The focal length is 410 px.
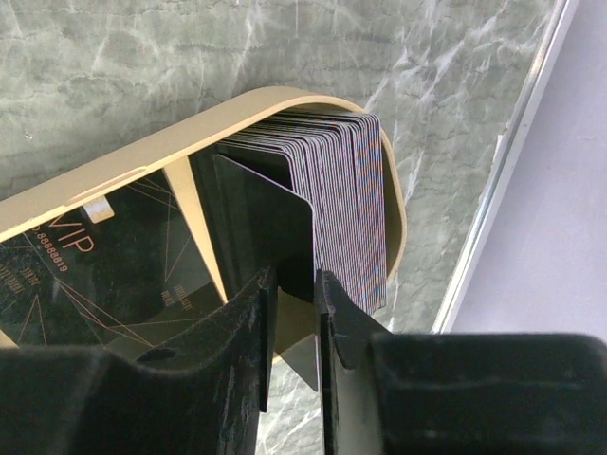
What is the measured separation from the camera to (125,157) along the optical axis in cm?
14.7

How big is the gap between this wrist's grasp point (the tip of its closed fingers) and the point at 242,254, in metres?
0.028

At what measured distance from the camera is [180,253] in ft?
0.599

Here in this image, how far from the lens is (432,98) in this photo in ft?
0.689

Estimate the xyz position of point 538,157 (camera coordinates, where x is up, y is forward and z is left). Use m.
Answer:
(0.048, 0.278, -0.162)

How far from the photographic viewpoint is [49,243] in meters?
0.158

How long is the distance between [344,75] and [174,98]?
7.5 centimetres

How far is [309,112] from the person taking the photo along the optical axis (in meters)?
0.158

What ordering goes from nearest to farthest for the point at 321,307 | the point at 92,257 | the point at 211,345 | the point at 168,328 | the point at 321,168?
1. the point at 211,345
2. the point at 321,307
3. the point at 321,168
4. the point at 92,257
5. the point at 168,328

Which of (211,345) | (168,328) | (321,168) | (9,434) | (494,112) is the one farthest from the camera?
(494,112)

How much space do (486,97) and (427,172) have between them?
5.2 cm

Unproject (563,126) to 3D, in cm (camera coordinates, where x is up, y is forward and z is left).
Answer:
(6.6, 26.4, -17.1)

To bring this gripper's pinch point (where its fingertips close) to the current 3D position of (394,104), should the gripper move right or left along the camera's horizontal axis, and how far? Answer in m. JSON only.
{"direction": "right", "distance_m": 0.047}

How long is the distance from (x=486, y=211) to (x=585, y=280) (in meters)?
0.073

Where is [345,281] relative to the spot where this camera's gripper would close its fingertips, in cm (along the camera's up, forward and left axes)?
(-0.3, 0.8, -1.8)

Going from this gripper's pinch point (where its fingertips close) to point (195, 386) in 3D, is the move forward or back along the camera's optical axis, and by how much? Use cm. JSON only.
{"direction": "back", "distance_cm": 10.3}

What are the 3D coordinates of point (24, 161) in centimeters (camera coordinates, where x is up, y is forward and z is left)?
(2.4, 15.0, 10.1)

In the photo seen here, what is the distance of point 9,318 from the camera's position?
0.531 feet

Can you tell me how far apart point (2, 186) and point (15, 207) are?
2.0 centimetres

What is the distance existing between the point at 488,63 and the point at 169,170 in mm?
173

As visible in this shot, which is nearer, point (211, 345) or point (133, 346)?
point (211, 345)

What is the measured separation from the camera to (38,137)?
148 mm

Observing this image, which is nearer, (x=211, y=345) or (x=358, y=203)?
(x=211, y=345)

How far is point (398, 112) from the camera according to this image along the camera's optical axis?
205 mm

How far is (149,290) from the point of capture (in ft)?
0.599

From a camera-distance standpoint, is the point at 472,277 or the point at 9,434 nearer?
the point at 9,434

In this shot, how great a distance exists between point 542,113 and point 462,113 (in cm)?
8.8
